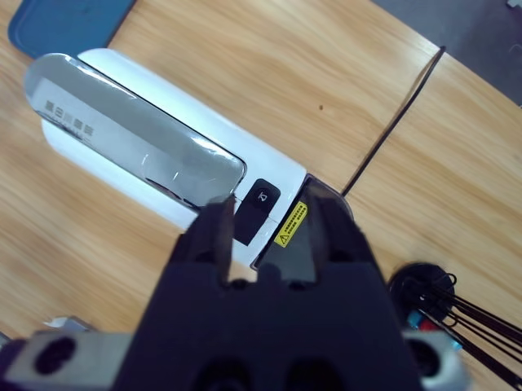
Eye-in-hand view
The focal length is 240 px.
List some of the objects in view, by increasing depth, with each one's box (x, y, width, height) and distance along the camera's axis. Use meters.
1. blue plastic tray: [8, 0, 128, 58], 0.376 m
2. black round cable holder: [388, 261, 68, 64], 0.388 m

